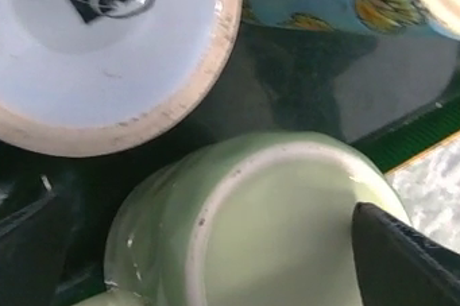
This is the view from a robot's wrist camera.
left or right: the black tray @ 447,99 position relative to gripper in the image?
right
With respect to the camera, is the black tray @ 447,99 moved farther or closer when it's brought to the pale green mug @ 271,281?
closer
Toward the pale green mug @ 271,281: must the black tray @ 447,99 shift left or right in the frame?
left
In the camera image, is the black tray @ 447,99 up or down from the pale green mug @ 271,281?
up
